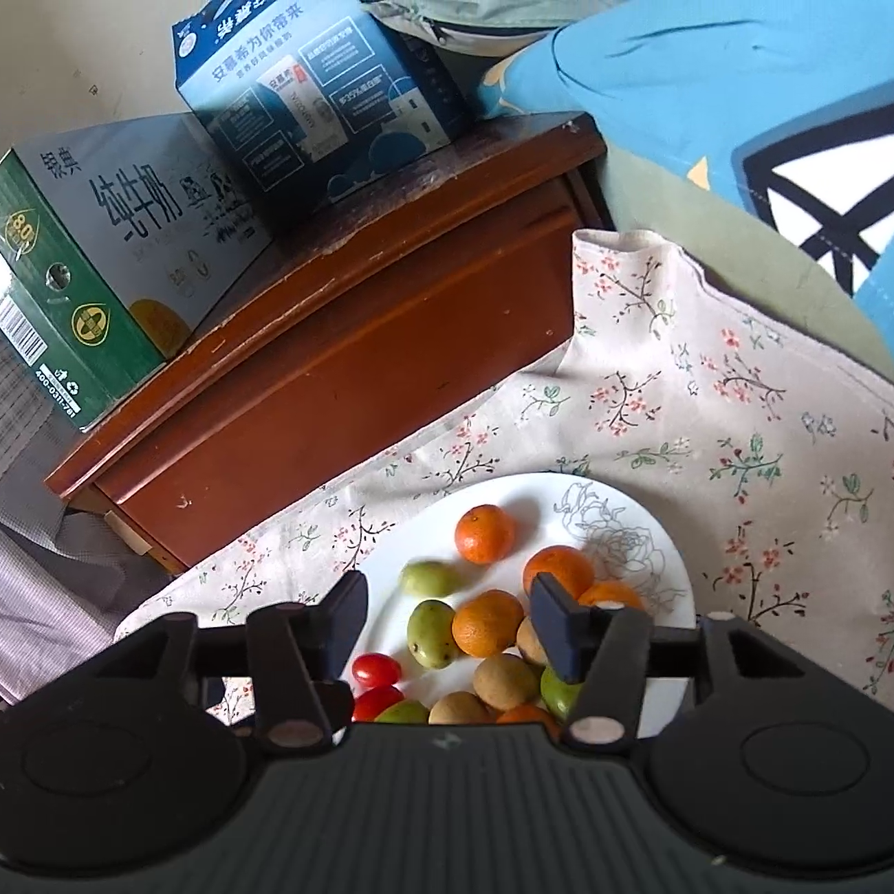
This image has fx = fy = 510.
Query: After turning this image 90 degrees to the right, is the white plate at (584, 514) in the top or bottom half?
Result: bottom
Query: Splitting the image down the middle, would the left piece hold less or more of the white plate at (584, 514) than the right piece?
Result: less
